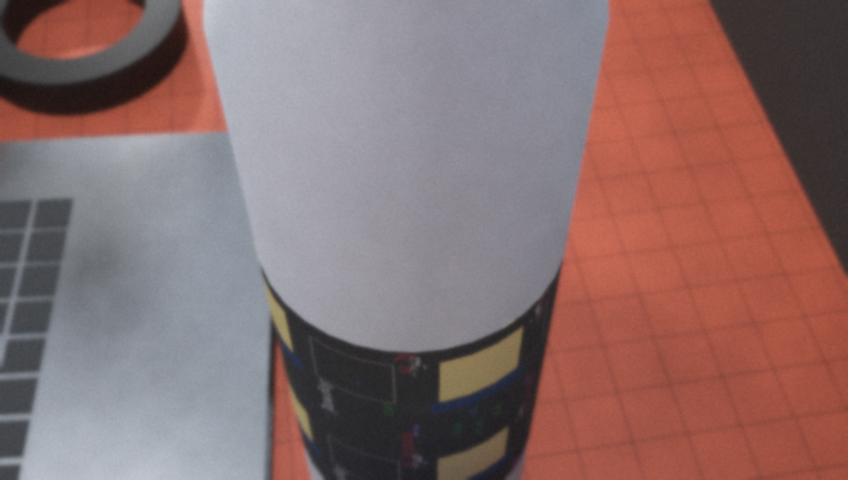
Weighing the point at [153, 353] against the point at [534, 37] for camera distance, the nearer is the point at [534, 37].
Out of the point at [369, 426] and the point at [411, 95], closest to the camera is the point at [411, 95].
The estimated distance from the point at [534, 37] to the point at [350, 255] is 2.6 inches.
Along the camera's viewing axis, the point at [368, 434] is 11.6 inches out.
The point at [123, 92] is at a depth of 20.2 inches.
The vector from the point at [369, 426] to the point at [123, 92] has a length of 11.5 inches.
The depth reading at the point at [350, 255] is 8.7 inches.
